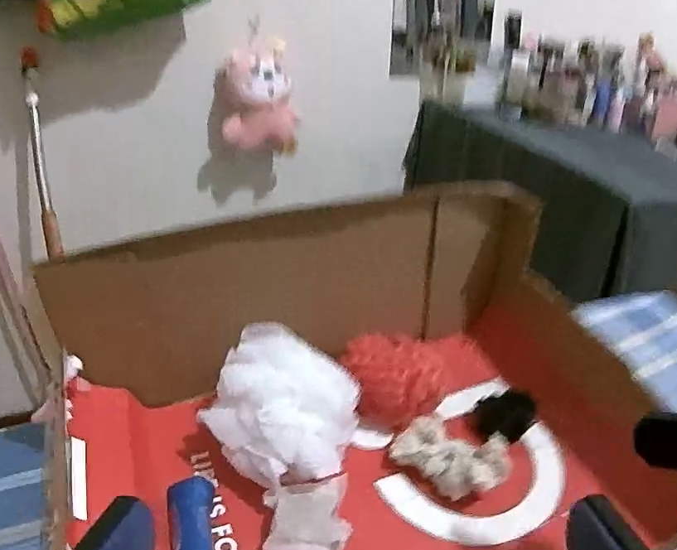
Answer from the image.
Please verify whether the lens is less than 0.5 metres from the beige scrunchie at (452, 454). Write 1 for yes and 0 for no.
1
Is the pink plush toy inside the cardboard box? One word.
No
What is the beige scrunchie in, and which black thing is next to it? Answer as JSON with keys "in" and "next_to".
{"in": "cardboard box", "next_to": "black scrunchie"}
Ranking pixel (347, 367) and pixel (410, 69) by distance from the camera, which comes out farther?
pixel (410, 69)
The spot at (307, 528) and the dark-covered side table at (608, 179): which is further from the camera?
dark-covered side table
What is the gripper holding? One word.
Nothing
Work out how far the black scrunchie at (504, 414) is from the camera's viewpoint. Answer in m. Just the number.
0.332
